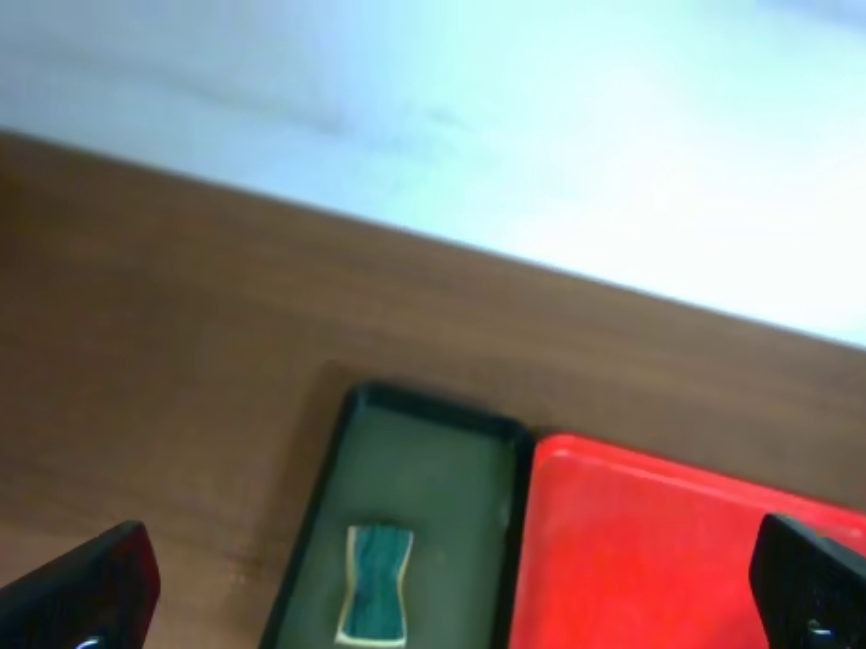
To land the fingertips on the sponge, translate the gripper 7 cm left, 34 cm down and 26 cm forward.
